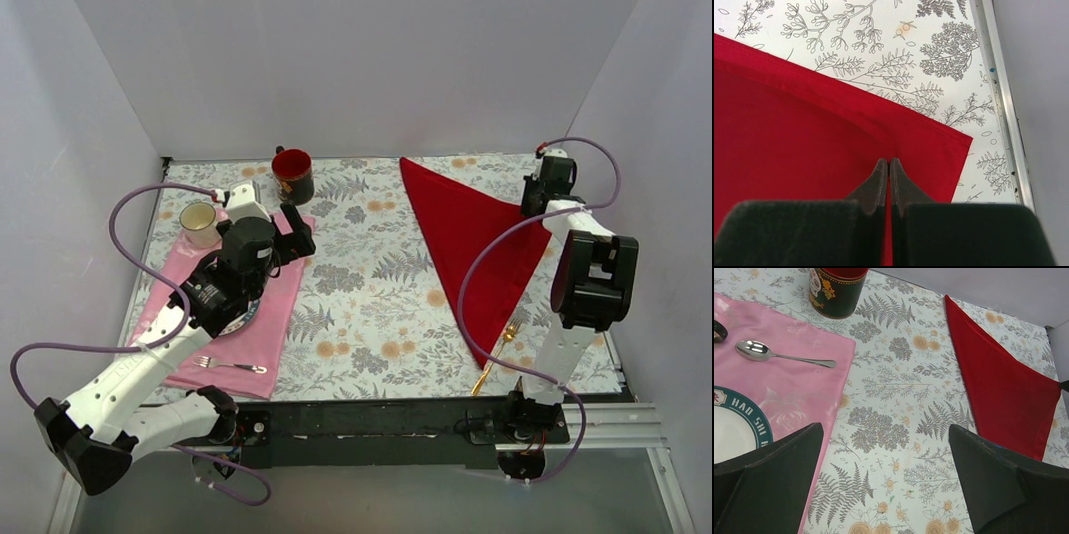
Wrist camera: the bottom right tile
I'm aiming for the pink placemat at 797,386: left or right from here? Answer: Left, as far as I can tell.
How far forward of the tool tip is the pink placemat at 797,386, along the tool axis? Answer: The pink placemat at 797,386 is 193 mm ahead.
